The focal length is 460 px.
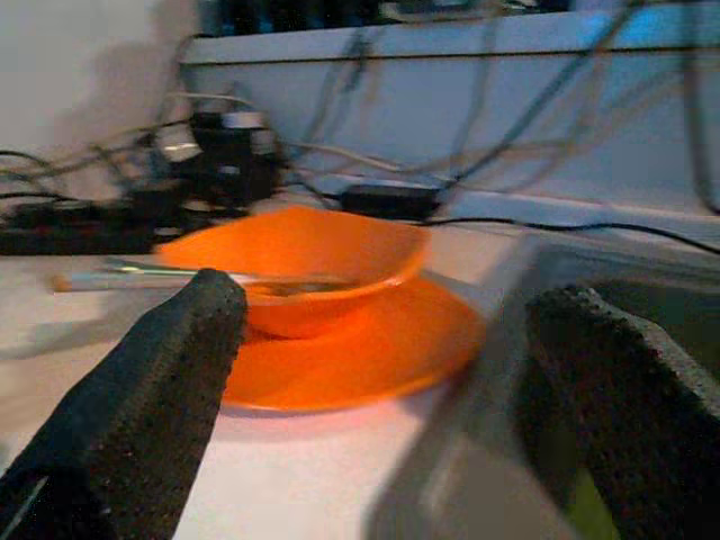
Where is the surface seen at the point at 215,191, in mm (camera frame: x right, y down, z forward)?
(-206, -103, 645)

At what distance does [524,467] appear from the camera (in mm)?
222

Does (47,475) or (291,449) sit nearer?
(47,475)

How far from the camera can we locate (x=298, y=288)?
0.340 m

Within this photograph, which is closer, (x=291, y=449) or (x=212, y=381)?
(x=212, y=381)

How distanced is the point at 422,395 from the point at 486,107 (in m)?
0.385

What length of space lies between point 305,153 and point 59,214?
0.338 meters

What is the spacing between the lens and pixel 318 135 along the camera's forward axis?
67.3cm

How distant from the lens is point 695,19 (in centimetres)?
40.1

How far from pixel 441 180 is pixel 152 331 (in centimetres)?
55.3

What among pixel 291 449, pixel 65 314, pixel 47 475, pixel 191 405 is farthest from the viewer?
pixel 65 314

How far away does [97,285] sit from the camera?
0.763 ft

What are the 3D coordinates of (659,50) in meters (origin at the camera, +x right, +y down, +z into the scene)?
(0.289, -0.205, 0.428)

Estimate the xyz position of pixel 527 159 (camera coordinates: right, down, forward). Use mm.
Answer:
(200, -125, 534)

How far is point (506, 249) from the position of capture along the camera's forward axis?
492mm

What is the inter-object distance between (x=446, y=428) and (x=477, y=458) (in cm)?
2.4

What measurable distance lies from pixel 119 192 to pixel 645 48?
28.31 inches

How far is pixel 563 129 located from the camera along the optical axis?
19.64 inches

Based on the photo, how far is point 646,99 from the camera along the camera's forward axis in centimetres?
44.9

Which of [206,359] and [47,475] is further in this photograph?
[206,359]

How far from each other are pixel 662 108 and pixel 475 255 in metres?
0.234

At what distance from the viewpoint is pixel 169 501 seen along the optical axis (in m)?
0.066

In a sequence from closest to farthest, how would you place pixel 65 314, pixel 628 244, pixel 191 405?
pixel 191 405
pixel 65 314
pixel 628 244
